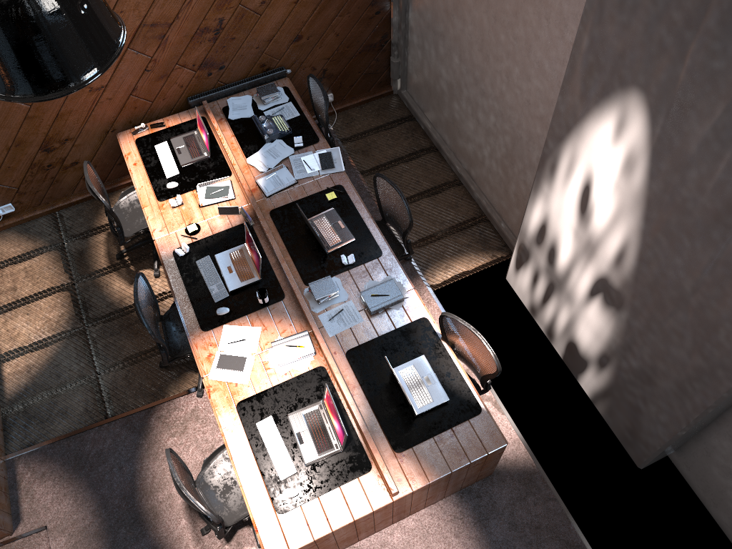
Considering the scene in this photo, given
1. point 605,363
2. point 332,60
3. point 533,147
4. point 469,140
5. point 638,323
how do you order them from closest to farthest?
point 638,323 → point 605,363 → point 533,147 → point 469,140 → point 332,60

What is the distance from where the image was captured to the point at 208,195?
18.0 feet

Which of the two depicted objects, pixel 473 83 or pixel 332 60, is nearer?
pixel 473 83

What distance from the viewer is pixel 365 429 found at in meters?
4.27

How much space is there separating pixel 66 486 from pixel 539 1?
4.99 m

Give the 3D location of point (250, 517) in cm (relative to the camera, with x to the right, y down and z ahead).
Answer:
(-74, 156, 408)

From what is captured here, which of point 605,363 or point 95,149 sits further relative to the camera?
point 95,149

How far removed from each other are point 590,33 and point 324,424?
2923 millimetres

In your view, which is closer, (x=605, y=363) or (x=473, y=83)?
(x=605, y=363)

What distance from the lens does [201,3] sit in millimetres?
5446

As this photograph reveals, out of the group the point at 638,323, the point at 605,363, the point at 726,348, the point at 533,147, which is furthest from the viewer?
the point at 533,147

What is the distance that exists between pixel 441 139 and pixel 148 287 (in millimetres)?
3396

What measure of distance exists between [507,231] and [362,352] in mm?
2146

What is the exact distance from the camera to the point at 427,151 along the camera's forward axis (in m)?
6.73

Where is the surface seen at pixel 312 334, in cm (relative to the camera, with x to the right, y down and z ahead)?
(-40, 45, 476)

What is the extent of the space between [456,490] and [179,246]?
9.58ft

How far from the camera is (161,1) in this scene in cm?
528

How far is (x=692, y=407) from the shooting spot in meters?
3.85

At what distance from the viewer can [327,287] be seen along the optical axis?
16.0 feet

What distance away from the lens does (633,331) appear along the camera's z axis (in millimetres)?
4128

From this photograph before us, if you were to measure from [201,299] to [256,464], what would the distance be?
139 centimetres

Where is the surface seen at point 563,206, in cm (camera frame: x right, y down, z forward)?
(135, -46, 434)

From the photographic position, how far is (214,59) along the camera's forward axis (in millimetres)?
5931
